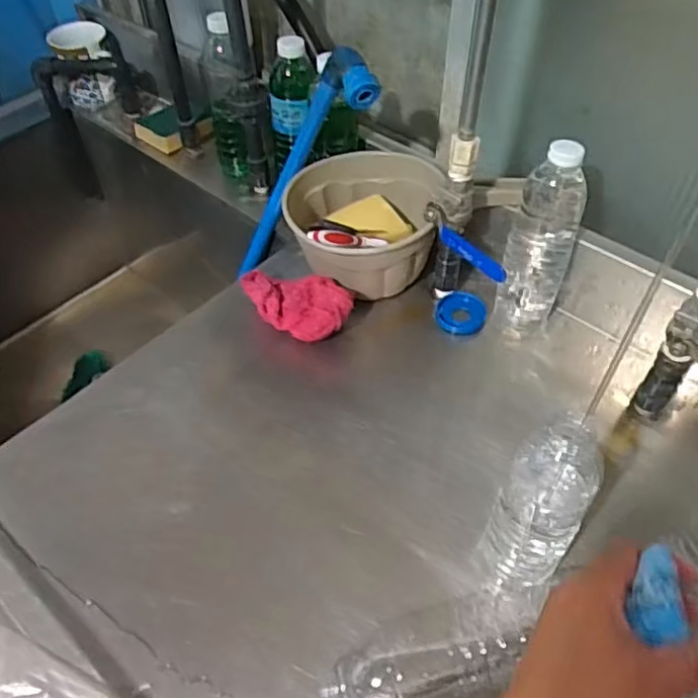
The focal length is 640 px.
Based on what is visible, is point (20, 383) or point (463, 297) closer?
point (463, 297)

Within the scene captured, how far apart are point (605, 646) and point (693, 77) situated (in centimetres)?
76.1

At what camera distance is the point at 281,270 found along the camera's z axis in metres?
0.760

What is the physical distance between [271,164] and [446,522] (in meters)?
0.523

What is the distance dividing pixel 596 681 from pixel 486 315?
477 mm

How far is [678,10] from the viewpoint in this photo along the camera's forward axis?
30.06 inches

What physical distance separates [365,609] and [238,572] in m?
0.117

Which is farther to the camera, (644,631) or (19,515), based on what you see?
(19,515)

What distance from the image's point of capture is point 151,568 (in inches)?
22.24

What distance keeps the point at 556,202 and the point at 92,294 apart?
962mm

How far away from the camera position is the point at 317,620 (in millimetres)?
525

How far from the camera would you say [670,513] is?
575 millimetres

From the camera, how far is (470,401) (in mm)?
674

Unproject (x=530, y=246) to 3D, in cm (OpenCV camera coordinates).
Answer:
(18.7, -10.6, 65.8)

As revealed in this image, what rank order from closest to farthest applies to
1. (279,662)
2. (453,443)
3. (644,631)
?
(644,631) → (279,662) → (453,443)

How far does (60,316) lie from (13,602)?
2.667 feet

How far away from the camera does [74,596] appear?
0.534 m

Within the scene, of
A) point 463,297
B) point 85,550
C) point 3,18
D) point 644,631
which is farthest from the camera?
point 3,18

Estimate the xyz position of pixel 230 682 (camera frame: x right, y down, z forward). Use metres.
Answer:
(-0.092, 0.258, 0.493)

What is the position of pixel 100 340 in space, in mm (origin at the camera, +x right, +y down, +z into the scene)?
(-475, -16, 1219)

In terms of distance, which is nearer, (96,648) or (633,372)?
(96,648)

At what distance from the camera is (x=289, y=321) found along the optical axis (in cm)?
69.2

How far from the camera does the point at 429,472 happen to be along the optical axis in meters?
0.622
